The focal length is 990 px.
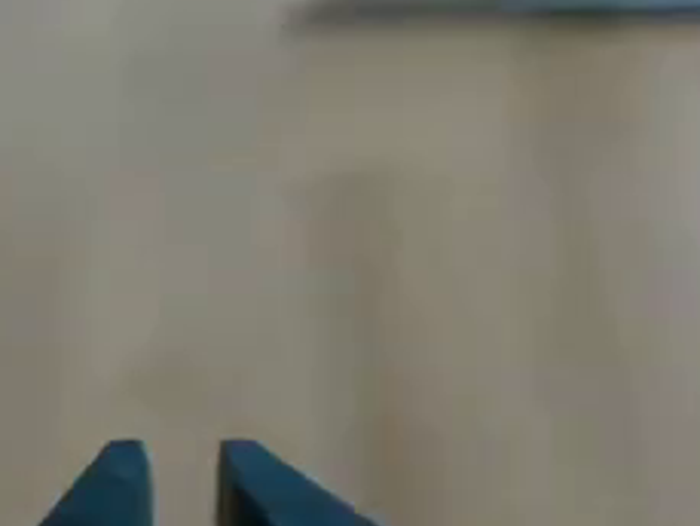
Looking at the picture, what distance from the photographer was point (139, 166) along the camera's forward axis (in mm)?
187

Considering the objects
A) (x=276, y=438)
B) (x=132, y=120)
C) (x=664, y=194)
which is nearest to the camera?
(x=276, y=438)

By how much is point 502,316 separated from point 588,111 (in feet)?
0.173

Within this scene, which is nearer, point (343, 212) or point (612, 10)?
point (343, 212)

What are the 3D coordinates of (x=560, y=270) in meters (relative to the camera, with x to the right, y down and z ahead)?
(0.038, 0.002, 0.202)

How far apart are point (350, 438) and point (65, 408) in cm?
4.9

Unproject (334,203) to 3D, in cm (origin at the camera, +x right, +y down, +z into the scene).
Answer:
(-0.4, -1.1, 19.5)

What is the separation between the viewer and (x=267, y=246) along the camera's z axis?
0.187 m

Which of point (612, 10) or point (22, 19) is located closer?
point (22, 19)

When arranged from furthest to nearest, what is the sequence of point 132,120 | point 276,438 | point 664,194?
point 664,194
point 132,120
point 276,438

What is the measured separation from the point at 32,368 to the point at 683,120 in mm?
143

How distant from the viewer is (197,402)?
16.9 centimetres

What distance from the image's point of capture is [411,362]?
185mm

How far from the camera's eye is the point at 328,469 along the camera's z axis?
0.561 ft

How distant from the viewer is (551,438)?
18.6 centimetres

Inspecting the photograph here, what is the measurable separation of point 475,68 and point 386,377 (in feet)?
0.240

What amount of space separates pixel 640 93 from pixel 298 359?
9.8 centimetres

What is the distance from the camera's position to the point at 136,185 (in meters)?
0.185

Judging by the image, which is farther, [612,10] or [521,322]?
[612,10]

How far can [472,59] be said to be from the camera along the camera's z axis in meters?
0.221

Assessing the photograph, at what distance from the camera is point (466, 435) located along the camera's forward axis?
0.595 feet

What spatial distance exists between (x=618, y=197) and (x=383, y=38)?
5.6 cm

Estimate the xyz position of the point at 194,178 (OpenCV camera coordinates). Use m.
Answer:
(-0.030, -0.016, 0.189)
